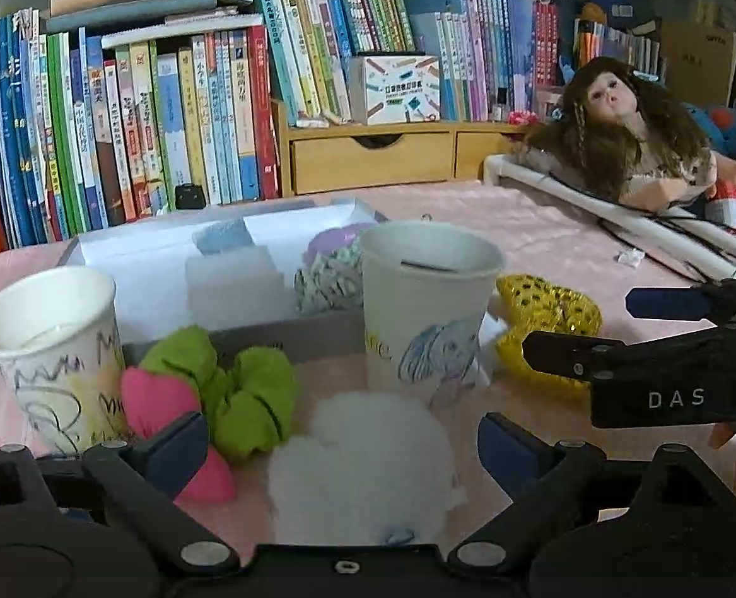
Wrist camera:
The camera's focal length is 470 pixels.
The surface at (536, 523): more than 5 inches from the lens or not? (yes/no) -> No
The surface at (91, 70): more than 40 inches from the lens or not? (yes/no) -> No
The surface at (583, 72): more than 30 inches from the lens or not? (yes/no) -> No
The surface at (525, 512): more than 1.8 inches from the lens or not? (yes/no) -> Yes
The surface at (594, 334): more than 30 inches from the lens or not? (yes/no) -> No
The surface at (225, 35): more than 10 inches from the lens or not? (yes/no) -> Yes
